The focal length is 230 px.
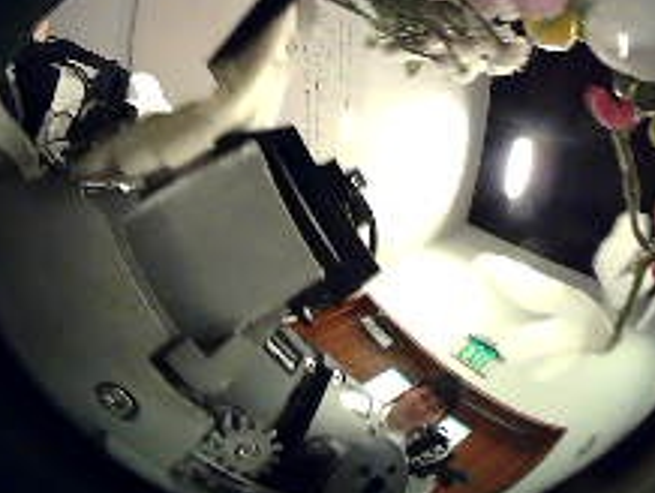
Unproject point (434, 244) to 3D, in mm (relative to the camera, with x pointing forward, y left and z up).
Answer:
(2240, -1036, -51)

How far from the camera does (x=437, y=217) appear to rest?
210.7cm

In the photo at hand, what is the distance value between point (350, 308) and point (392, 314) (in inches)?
12.34

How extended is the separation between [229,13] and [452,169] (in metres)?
2.10

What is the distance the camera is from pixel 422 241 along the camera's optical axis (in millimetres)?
2187

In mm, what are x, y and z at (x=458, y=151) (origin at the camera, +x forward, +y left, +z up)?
(1768, -1206, 758)

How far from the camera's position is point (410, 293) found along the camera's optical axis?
6.315 feet

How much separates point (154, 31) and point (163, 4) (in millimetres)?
126

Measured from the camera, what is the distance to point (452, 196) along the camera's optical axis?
2.08m

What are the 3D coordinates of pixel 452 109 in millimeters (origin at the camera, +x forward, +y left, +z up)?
(1460, -1047, 1022)

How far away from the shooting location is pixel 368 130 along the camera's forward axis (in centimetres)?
123.0

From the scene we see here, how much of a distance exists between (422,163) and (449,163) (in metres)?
0.40

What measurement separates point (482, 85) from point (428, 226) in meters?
1.50

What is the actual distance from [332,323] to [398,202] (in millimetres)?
999

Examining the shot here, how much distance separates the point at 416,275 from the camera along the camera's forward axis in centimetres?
203.3

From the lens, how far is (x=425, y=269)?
2.07 metres

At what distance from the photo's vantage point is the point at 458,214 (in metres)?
2.32

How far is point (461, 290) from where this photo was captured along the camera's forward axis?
75.18 inches
